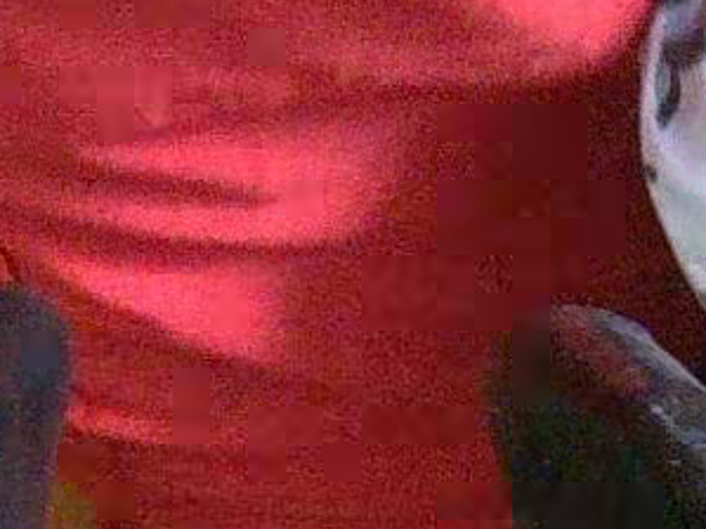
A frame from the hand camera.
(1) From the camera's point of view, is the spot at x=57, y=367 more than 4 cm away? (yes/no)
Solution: Yes
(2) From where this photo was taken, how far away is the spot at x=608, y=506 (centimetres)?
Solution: 8.0
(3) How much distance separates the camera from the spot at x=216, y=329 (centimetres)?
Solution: 29.1
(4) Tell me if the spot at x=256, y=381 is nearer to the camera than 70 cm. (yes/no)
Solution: Yes
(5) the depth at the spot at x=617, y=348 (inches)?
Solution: 3.5
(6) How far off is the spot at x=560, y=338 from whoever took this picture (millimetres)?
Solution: 95
